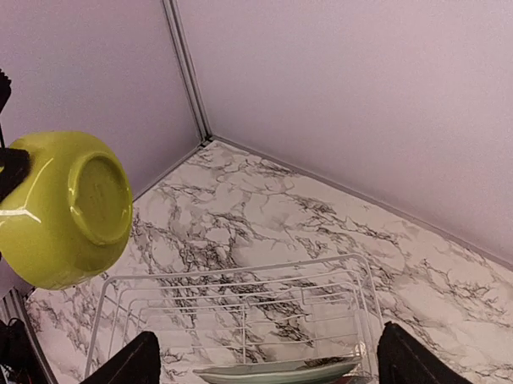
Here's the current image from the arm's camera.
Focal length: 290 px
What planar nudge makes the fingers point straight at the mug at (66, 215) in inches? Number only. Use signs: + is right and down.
-4.1, -0.9

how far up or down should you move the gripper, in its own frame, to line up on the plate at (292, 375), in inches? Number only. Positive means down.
+5.5

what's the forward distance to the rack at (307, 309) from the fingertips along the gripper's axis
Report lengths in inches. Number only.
10.8

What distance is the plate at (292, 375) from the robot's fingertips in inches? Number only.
6.2

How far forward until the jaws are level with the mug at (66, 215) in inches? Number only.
2.1

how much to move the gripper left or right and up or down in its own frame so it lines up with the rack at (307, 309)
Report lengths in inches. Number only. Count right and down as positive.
+2.9, +10.8

